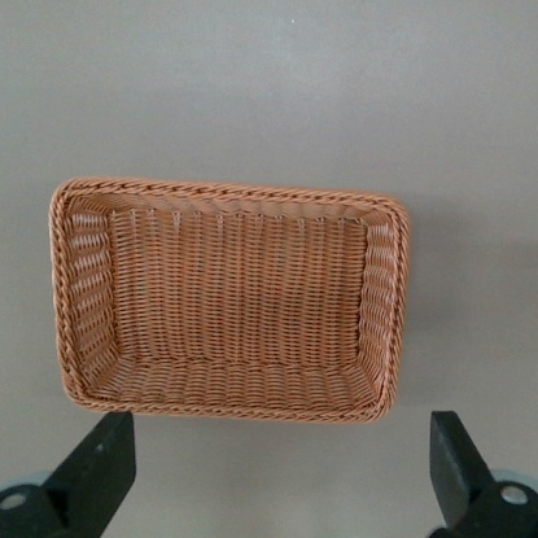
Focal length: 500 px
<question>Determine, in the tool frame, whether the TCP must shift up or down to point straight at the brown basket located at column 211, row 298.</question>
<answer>Go down.</answer>
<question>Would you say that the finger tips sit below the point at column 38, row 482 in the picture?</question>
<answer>No.</answer>
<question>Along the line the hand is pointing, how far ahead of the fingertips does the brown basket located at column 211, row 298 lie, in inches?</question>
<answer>Approx. 15.1 inches.</answer>
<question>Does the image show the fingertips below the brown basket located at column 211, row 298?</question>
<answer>Yes.</answer>
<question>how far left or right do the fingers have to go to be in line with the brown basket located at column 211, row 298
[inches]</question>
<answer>Best guess: 4.1 inches to the left.</answer>
